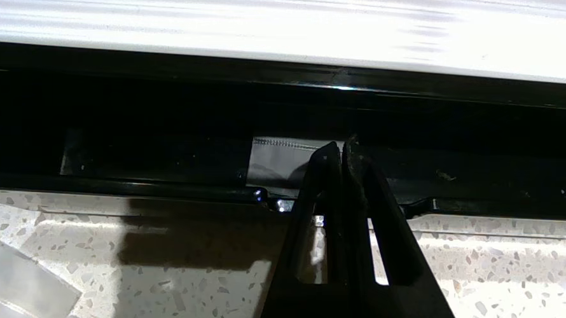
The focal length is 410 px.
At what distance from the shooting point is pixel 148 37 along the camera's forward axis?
0.351 ft

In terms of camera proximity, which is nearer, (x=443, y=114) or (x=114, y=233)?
(x=443, y=114)

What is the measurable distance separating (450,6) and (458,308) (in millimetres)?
109

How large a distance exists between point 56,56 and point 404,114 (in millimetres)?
92

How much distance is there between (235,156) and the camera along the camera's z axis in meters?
0.159

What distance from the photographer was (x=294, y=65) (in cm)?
10.6

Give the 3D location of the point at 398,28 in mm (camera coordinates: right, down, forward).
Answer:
(31, -35, 109)

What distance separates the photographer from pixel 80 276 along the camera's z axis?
15.5cm

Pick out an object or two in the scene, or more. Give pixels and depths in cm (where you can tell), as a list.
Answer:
- drawer (171, 159): 16.1 cm
- clear packet (275, 158)

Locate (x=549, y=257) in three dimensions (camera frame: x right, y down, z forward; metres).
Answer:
(0.108, 0.040, 0.159)

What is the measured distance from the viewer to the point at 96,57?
10.5 cm

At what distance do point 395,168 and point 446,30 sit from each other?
61 millimetres

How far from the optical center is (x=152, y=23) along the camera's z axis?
0.355ft

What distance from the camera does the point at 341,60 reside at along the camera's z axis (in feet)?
0.350

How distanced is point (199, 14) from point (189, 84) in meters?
0.019

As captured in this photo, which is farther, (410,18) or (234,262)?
(234,262)

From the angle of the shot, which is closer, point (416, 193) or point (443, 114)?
point (443, 114)

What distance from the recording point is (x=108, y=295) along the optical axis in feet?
0.501
